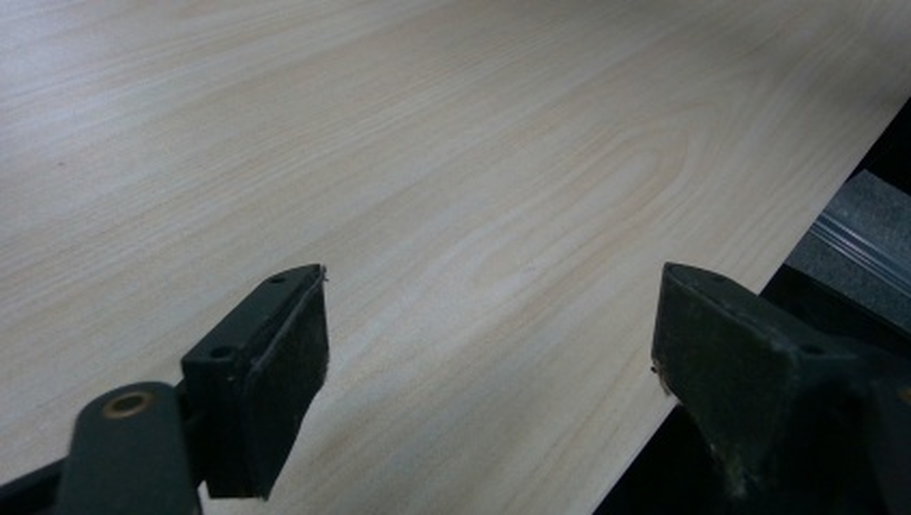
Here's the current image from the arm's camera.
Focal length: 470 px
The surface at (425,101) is 0 in above the work surface.
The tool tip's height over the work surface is 1 in.
